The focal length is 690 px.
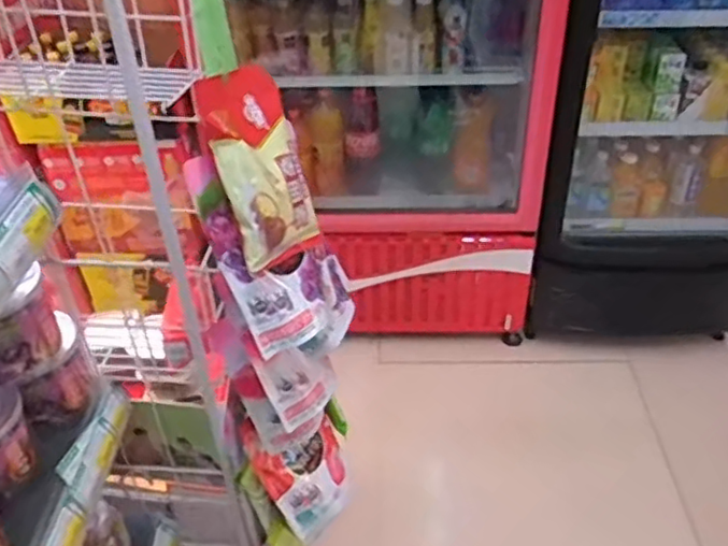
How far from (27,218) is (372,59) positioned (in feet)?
4.501

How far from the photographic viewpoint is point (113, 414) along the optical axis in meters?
0.700

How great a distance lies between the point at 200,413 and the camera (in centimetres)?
75.9

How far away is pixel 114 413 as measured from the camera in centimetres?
70.3

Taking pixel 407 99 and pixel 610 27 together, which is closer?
pixel 610 27

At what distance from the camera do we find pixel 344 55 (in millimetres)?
1772

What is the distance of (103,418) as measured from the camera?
2.222ft

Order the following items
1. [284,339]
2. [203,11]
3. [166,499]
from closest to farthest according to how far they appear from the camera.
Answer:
[203,11] < [284,339] < [166,499]

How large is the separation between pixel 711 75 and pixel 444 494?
1.367 m

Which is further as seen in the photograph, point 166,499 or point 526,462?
point 526,462

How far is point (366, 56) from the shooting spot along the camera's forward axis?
177.5 centimetres

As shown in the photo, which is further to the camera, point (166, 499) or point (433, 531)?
point (433, 531)

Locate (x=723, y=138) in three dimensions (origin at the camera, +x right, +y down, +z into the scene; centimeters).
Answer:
(93.1, -35.0, 179.9)

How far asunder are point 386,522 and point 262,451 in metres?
1.420

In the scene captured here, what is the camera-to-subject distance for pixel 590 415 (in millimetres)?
2039

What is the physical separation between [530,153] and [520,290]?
1.357ft

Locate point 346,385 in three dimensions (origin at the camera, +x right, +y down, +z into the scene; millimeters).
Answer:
(-51, 333, 2060)

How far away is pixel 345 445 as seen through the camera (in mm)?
2023

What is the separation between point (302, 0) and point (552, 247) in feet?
3.012

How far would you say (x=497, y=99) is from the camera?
180.2 centimetres

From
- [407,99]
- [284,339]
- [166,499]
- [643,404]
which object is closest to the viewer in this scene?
[284,339]

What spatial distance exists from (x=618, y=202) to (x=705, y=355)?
0.603 m

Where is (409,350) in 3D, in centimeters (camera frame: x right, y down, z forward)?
(13.4, 23.2, 206.2)
